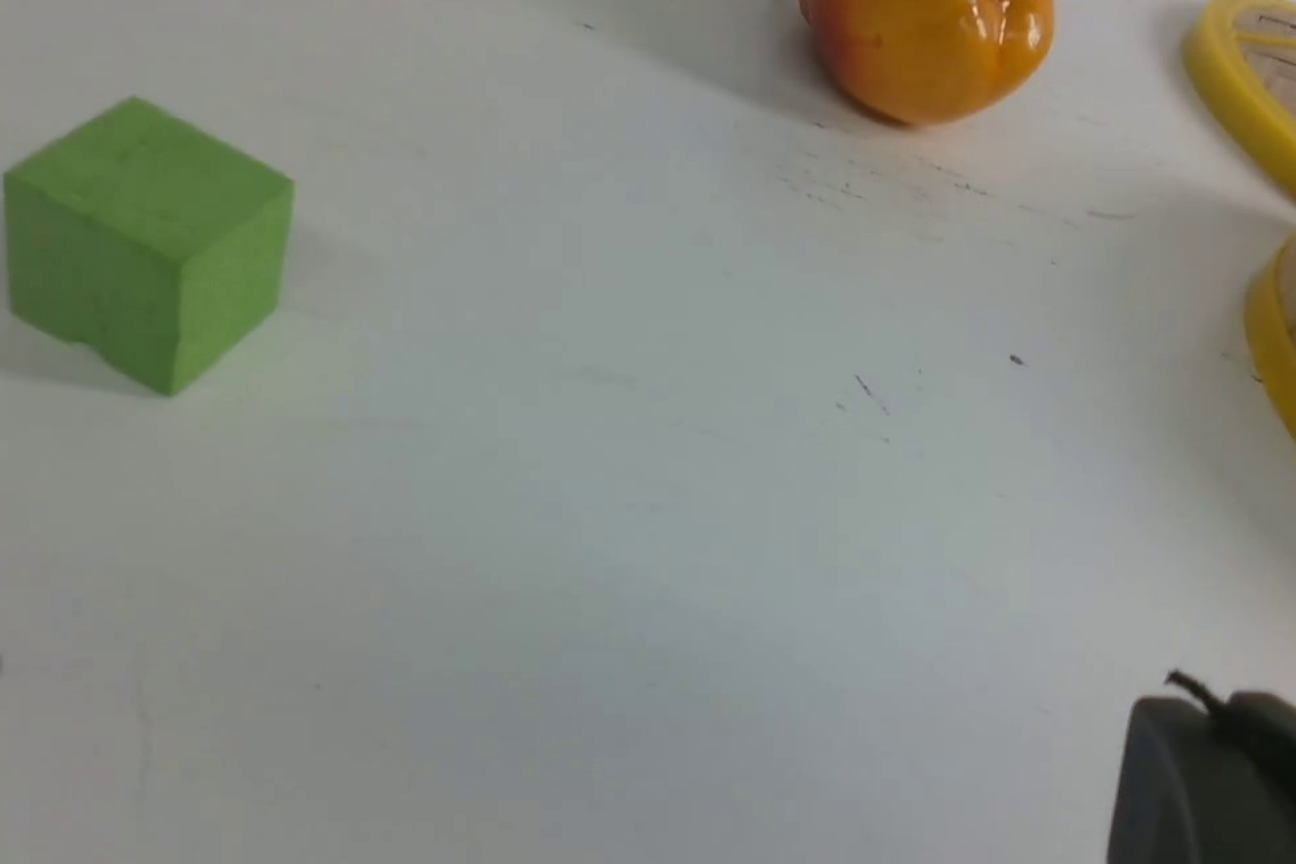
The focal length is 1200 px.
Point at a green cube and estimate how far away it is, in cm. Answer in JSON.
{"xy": [145, 244], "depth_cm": 20.8}
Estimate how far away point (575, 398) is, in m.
0.274
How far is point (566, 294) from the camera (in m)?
0.296
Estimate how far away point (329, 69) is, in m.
0.317
